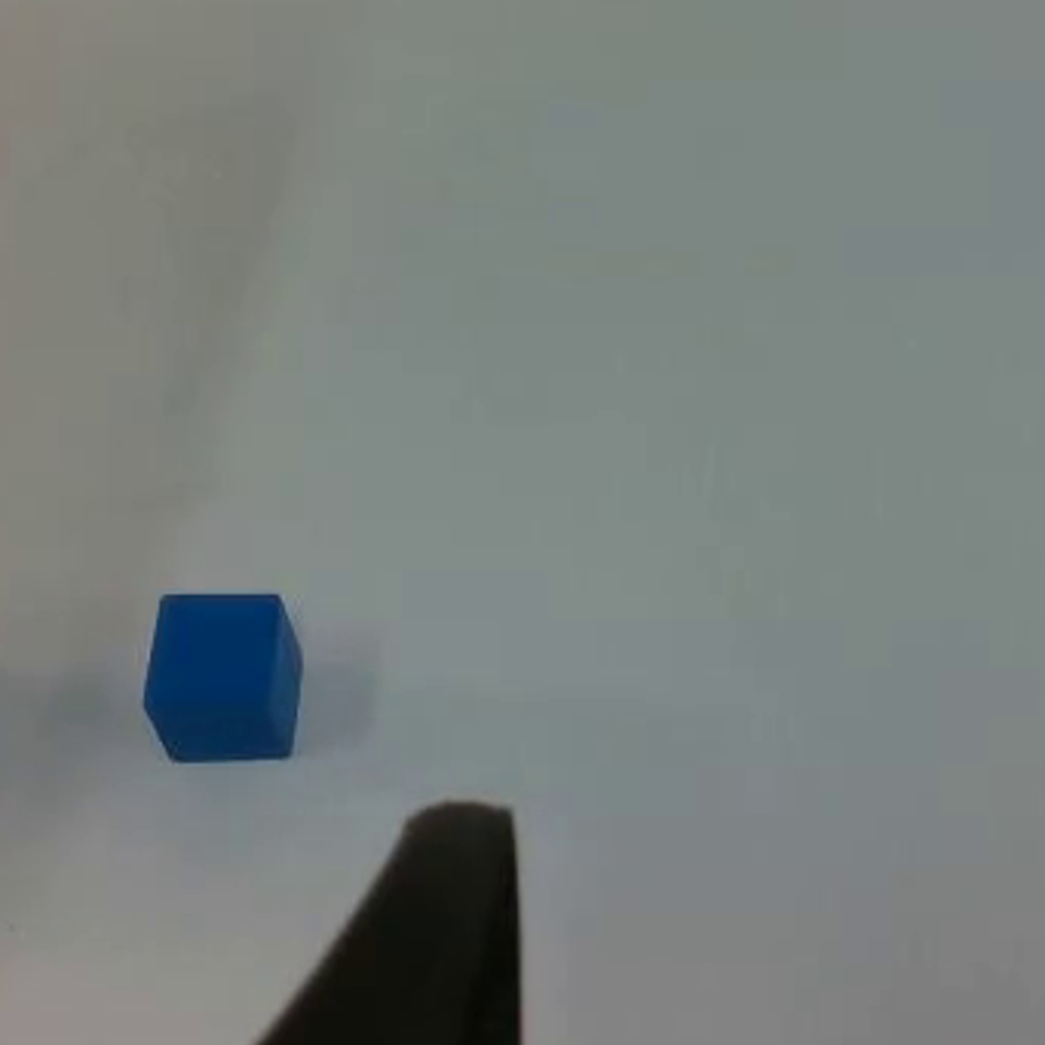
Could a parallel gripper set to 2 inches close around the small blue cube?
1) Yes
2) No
1) Yes
